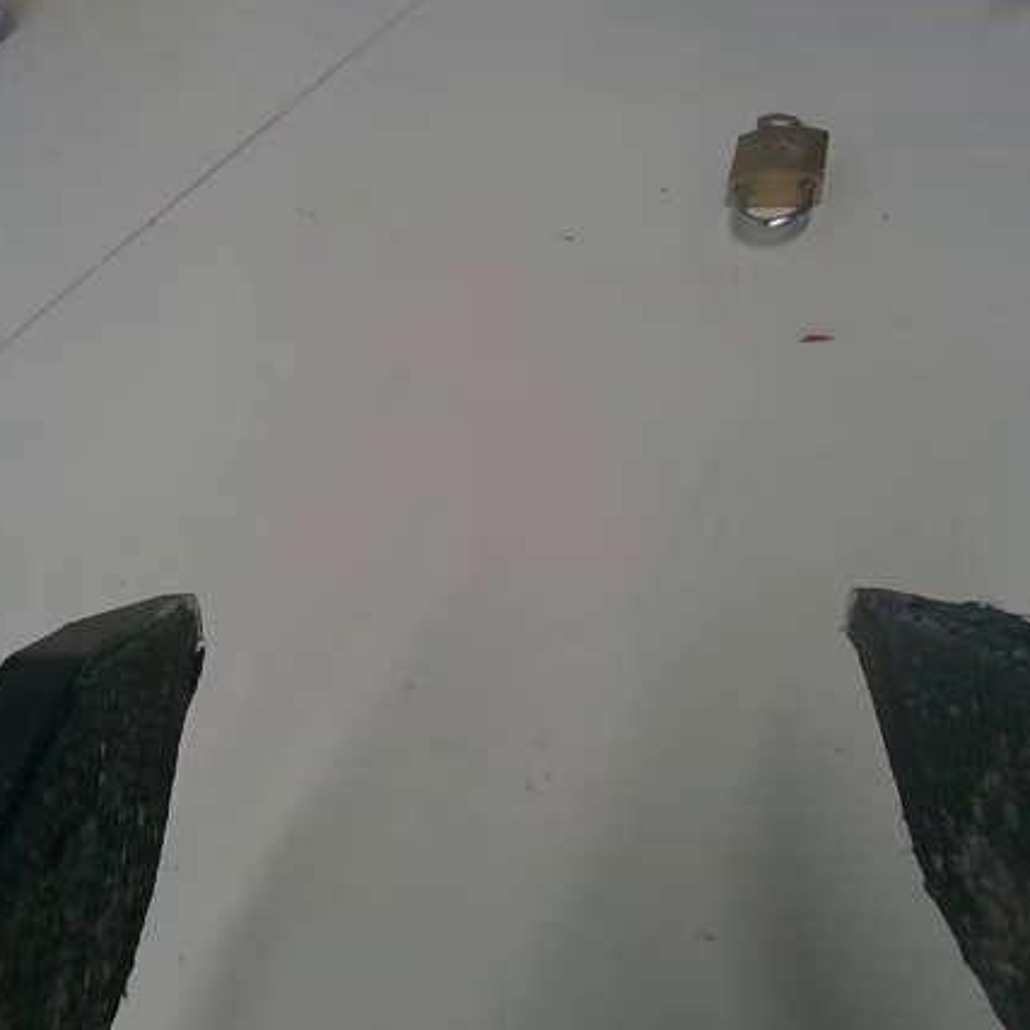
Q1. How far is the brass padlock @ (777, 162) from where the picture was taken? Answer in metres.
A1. Somewhere near 0.234 m.

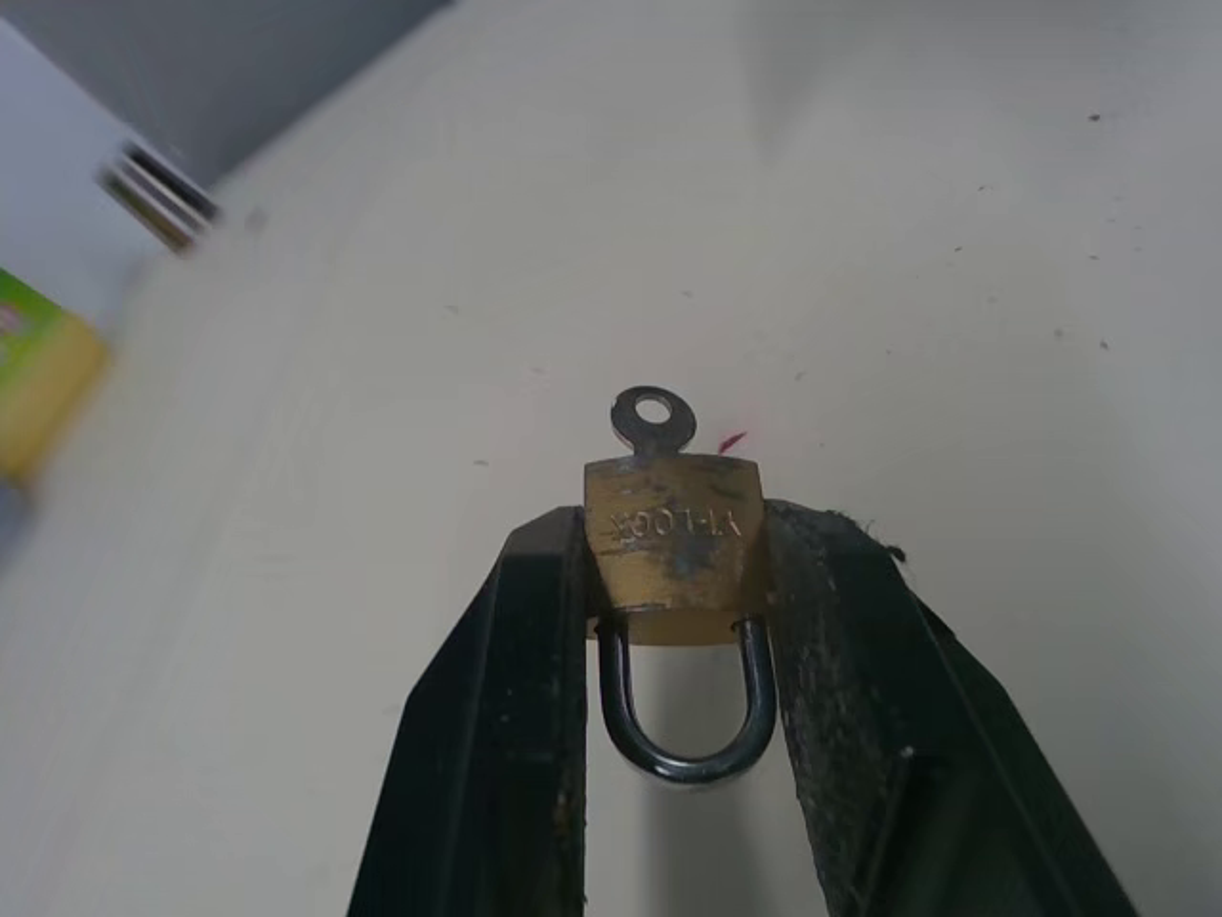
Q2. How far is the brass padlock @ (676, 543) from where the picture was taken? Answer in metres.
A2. Somewhere near 0.089 m.

